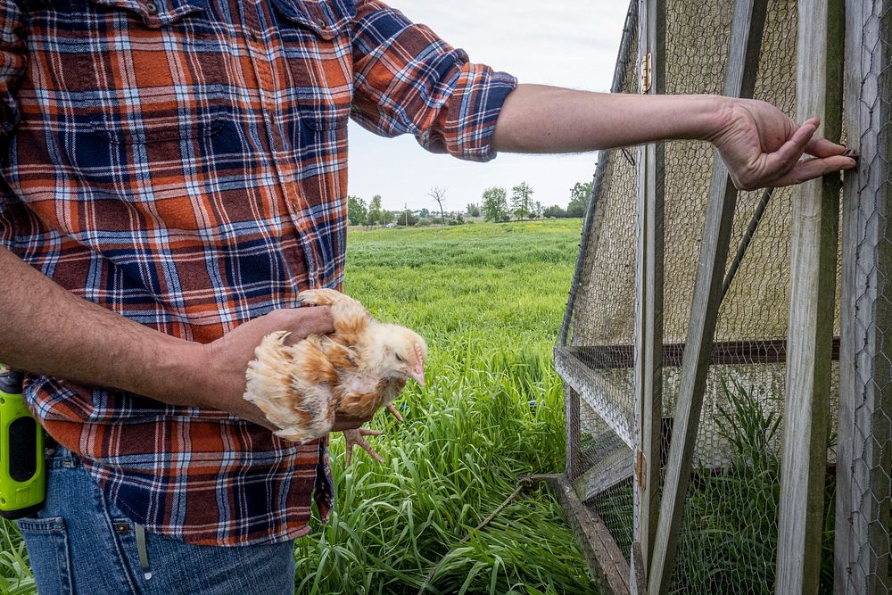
Tell me how far into the scene the belt loop at x=143, y=551 sits, measured from the camera. Report lengths in centimetres. Roughly is fine. Return JSON. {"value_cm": 86}
Is it more than 500 cm from the camera to the wooden post at x=572, y=433? Return JSON. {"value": false}
What's the distance to pixel x=776, y=46 from the camera position? Report lengths in centimetres. Roughly is fine. Return JSON. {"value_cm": 132}
What's the camera depth reading for pixel x=110, y=217? Report lengths in centimetres. Roughly is fine. Return JSON. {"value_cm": 85}
